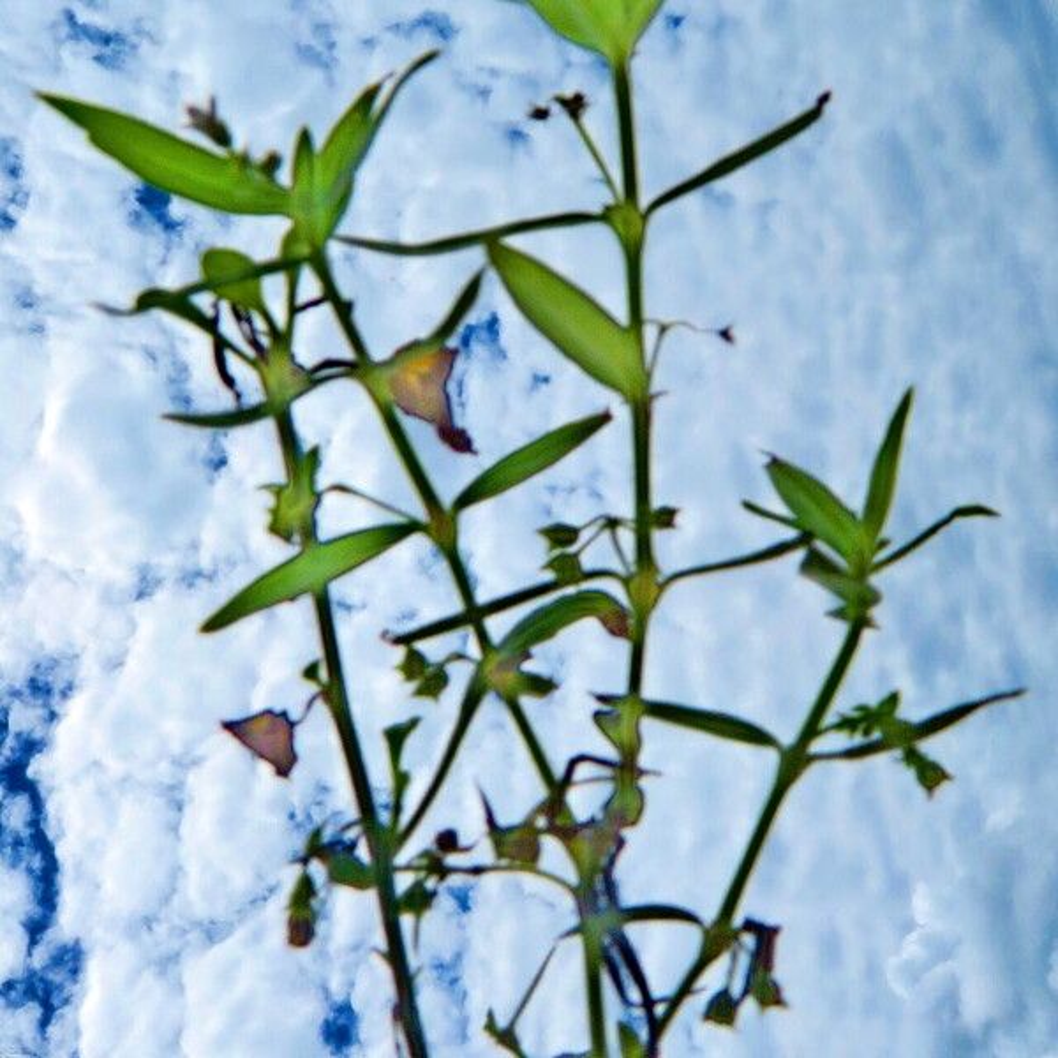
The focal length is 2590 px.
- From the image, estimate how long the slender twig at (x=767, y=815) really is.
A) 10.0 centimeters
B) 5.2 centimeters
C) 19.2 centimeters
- B
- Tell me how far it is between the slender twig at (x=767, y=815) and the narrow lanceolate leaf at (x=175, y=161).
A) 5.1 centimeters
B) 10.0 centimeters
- B
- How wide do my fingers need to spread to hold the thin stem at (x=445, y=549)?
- 0.2 centimeters.
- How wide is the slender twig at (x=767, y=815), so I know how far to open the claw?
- 0.2 centimeters.
